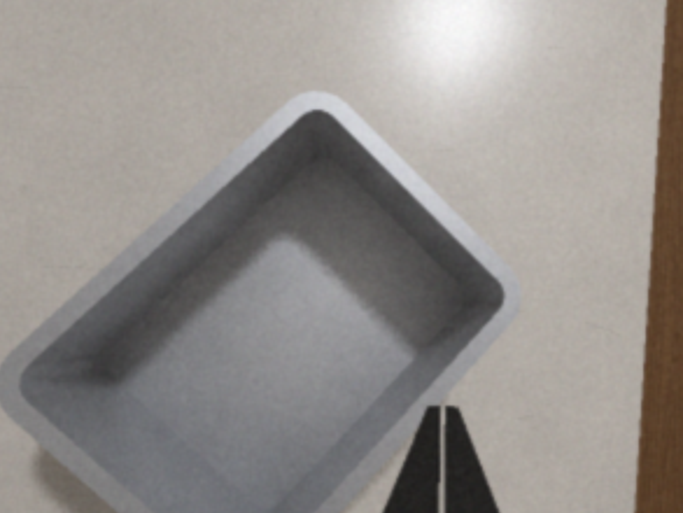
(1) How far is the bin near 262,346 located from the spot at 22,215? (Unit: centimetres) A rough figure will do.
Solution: Best guess: 11 centimetres.
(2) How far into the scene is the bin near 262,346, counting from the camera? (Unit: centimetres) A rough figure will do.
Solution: It's about 25 centimetres away.
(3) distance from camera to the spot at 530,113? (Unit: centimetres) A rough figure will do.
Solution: 26 centimetres, roughly.
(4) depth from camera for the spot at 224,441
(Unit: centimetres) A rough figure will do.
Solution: Roughly 24 centimetres.
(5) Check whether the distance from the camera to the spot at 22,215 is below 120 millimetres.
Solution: No
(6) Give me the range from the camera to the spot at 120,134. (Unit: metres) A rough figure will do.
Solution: It's about 0.26 metres away.
